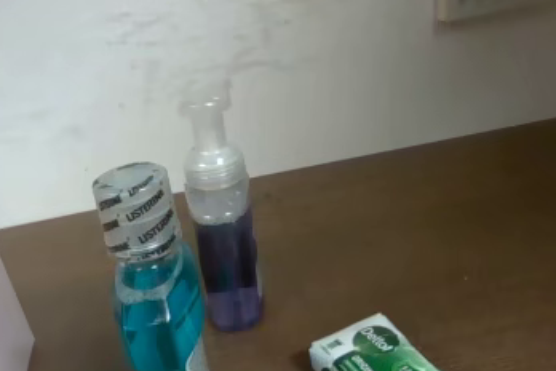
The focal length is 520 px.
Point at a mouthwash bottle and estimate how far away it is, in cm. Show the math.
Location: (160, 304)
Opposite edges: (126, 343), (201, 329)
Apparent span = √((201 − 126)² + (343 − 329)²) = 76 px
Actual span ≈ 3.3 cm
Distance from the camera = focal length × actual span ÷ apparent span = 520 × 3.3 ÷ 76 = 22.6 cm
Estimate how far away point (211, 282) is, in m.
0.37
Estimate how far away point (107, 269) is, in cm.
50.2
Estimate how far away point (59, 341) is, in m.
0.41
